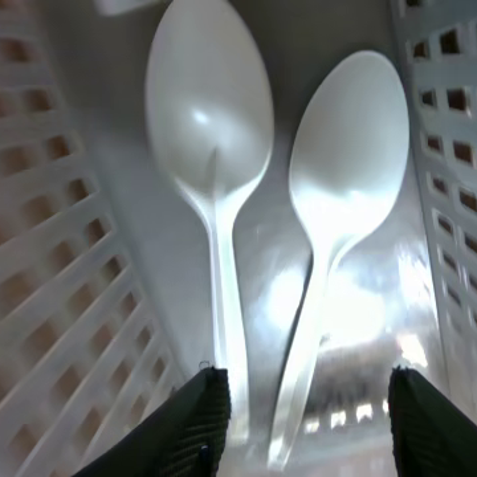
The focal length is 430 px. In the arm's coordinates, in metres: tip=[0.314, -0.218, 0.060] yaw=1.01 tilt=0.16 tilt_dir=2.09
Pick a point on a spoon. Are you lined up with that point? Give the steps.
Spoon: at (351, 139)
Where the gripper would land: (288, 272)
Offset right in the image ≈ 0.020 m
Offset up in the image ≈ 0.048 m
Image right, in the arm's axes = (cos(yaw), sin(yaw)) = (cos(1.01), sin(1.01)) = (0.532, 0.847)
Image up, in the arm's axes = (-sin(yaw), cos(yaw)) = (-0.847, 0.532)
Move = offset right · image right + offset up · image up = 0.020 · (0.532, 0.847) + 0.048 · (-0.847, 0.532) = (-0.030, 0.042) m
Target = tip + move = (0.314, -0.218) + (-0.030, 0.042) = (0.284, -0.176) m
Distance to move = √((-0.030)² + 0.042²) = 0.052 m
Lined up (within 0.02 m)? 0.052 ≥ 0.02, so no
